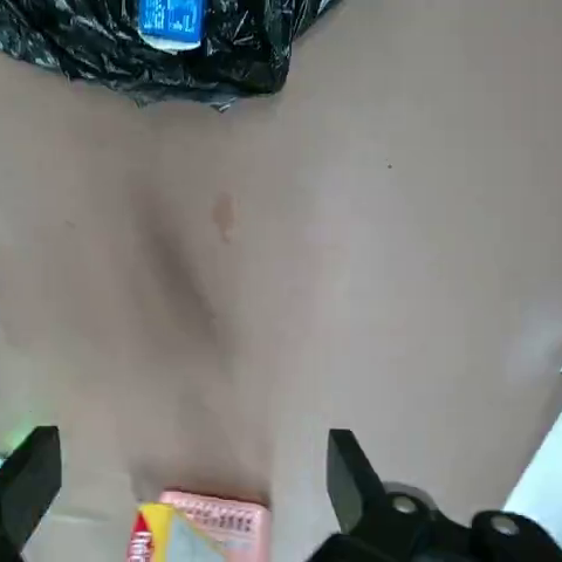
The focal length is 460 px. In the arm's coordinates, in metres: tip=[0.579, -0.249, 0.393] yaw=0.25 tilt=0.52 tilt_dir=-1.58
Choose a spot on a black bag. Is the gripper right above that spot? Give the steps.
Black bag: pixel (87, 40)
Spot straight below the gripper: (272, 117)
Gap right in the image ≈ -0.182 m
Gap up in the image ≈ 0.072 m
Image right, in the arm's axes = (cos(yaw), sin(yaw)) = (cos(0.25), sin(0.25)) = (0.969, 0.247)
Image up, in the arm's axes = (-sin(yaw), cos(yaw)) = (-0.247, 0.969)
Move = gap right * image right + gap up * image up = -0.182 * (0.969, 0.247) + 0.072 * (-0.247, 0.969) = (-0.194, 0.025) m
Target = tip + move = (0.579, -0.249) + (-0.194, 0.025) = (0.385, -0.224) m
Distance to move = sqrt((-0.194)^2 + 0.025^2) = 0.196 m
Lined up (within 0.02 m)? 0.196 >= 0.02, so no
